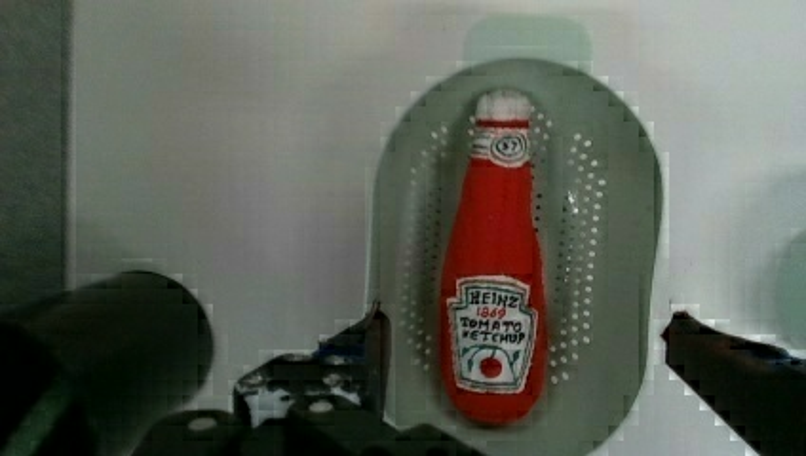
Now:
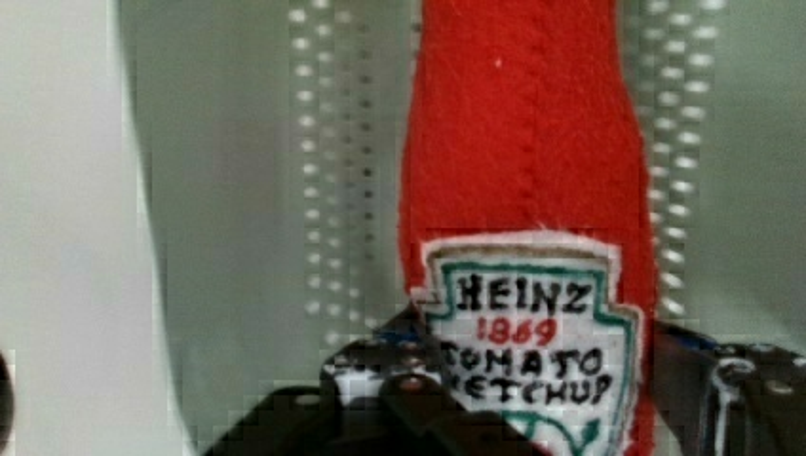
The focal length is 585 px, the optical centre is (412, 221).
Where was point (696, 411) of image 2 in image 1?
on the gripper
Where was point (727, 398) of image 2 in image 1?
on the gripper
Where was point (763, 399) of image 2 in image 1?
on the gripper
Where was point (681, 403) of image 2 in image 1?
on the gripper
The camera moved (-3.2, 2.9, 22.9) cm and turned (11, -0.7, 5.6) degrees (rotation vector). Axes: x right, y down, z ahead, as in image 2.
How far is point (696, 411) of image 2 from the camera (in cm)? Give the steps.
Match in image 1: it moves with the camera, so can't triangulate
Depth ≈ 12.5 cm
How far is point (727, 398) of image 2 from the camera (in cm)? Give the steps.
Match in image 1: it moves with the camera, so can't triangulate
Depth ≈ 11.5 cm
